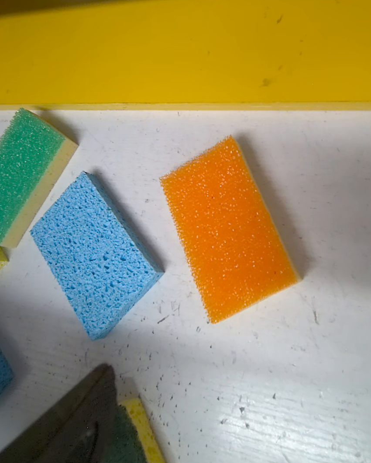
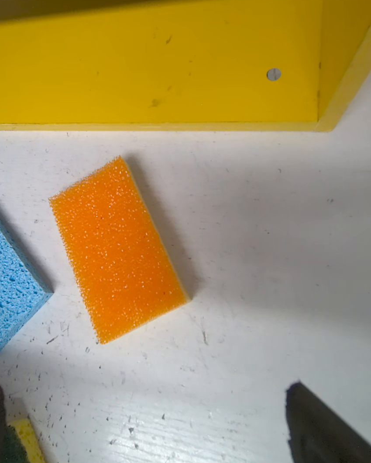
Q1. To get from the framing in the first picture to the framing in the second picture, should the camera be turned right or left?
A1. right

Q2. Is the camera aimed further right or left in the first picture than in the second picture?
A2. left

